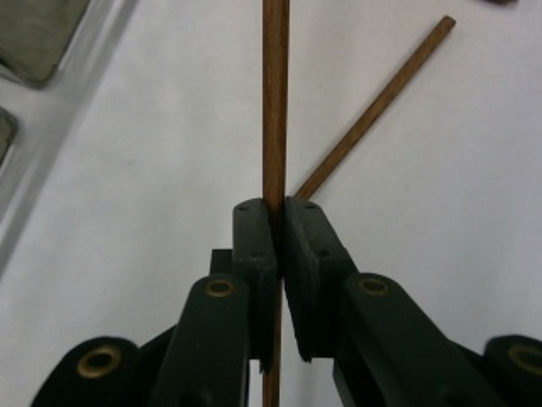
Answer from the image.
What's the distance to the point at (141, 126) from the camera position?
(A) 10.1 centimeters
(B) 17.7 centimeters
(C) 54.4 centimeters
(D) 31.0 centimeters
(B)
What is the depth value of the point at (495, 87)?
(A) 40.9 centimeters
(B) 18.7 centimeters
(B)
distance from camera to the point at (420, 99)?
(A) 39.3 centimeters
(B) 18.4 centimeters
(B)
